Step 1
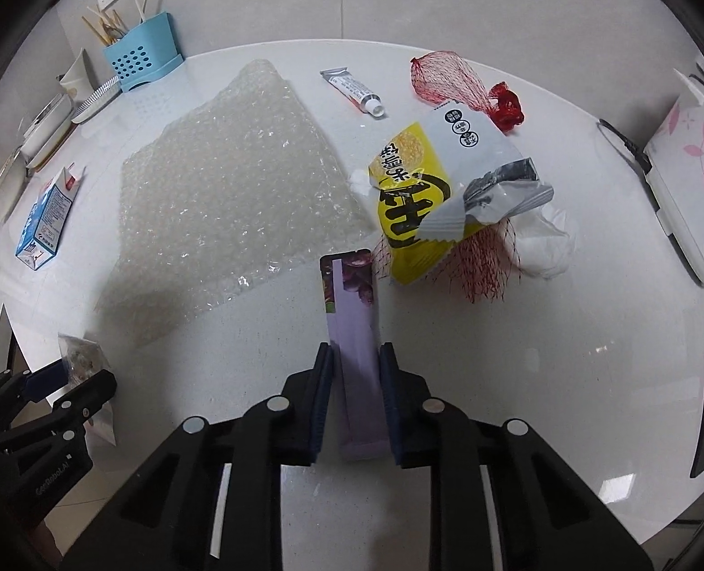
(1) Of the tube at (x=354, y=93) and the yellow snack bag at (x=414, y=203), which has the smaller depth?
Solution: yellow snack bag
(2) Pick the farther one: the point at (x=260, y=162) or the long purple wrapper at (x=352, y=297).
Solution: point at (x=260, y=162)
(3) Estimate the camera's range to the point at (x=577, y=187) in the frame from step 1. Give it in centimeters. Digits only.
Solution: 17.2
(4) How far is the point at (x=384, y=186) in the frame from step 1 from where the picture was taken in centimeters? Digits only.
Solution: 12.5
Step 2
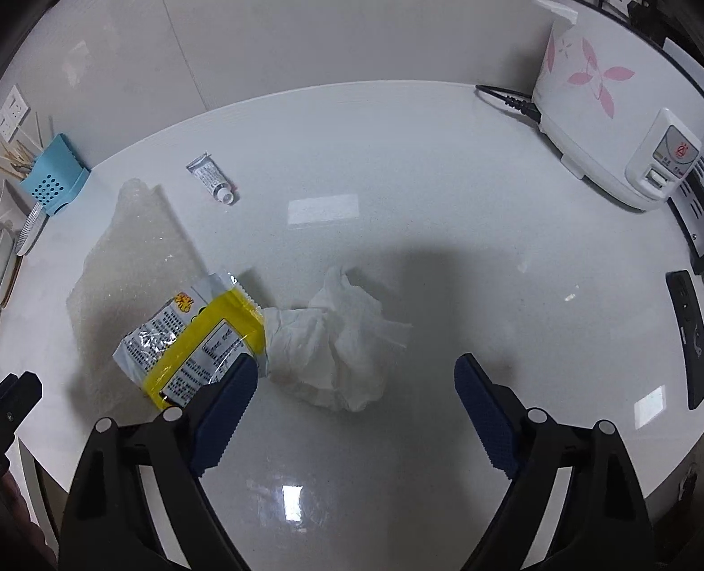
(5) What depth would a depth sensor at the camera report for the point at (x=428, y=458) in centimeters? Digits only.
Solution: 13.2
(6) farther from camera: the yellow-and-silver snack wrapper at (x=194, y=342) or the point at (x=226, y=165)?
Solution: point at (x=226, y=165)
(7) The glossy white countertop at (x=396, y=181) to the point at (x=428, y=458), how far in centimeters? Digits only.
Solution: 20.6
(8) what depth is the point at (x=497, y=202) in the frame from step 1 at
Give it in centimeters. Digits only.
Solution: 8.9
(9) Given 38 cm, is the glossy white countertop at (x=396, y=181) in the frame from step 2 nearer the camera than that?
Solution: Yes
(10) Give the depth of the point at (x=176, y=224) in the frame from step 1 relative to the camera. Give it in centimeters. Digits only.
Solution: 16.1
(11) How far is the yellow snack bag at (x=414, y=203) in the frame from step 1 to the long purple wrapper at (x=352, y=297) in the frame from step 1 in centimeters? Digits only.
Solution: 5.2
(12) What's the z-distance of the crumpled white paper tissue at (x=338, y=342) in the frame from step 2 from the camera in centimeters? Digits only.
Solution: 15.0
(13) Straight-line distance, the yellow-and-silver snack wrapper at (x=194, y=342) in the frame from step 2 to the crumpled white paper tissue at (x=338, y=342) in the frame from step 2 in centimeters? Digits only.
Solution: 8.4
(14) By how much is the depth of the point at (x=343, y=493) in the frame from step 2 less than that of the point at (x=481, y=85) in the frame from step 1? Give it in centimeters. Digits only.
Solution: 4.5
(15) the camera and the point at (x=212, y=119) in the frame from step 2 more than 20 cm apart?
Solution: Yes
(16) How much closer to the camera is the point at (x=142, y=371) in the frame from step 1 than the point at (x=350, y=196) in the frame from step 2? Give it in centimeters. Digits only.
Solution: 9.0
